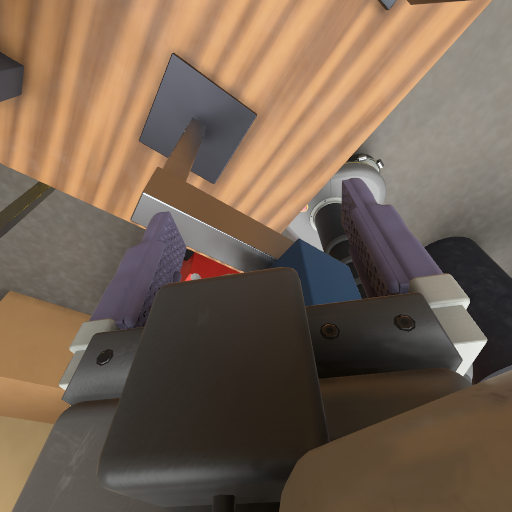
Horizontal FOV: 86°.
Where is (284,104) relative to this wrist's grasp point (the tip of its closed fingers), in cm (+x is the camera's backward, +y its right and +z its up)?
(-32.3, 5.0, 24.5)

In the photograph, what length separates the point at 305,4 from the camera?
394 millimetres

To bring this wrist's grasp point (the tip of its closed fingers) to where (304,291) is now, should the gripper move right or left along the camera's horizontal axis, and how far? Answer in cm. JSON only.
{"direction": "right", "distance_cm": 4.3}

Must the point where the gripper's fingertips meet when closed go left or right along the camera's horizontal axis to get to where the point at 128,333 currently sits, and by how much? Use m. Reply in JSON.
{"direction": "left", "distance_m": 0.038}

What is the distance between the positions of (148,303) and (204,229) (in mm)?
180

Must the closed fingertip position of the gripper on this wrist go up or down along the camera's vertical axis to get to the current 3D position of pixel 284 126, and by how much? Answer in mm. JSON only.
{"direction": "up", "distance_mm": 218}

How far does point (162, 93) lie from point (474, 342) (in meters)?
0.529

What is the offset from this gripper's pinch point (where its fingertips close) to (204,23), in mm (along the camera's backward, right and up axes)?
(-249, -78, 325)

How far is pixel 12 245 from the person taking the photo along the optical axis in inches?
64.83

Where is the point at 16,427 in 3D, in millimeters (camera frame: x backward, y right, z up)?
(-2277, -2012, -1441)

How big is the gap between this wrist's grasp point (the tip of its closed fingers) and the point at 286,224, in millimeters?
500

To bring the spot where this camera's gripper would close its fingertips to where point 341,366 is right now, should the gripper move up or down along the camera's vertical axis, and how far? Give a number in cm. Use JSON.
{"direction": "down", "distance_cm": 4.7}

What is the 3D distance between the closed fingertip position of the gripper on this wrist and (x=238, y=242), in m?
0.146

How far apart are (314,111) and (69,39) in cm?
40.4

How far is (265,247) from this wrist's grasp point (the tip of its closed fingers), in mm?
166

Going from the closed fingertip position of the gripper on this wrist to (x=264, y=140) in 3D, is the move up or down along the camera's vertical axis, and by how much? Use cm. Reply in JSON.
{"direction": "up", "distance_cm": 19.9}

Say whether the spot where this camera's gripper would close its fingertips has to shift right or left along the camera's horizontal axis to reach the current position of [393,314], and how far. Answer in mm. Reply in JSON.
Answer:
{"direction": "right", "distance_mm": 34}

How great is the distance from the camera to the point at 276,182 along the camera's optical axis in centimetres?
57.7

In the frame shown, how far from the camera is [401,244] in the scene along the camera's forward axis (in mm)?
98

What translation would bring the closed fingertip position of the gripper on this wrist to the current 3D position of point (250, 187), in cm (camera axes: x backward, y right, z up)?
(-42.7, -1.3, 12.5)
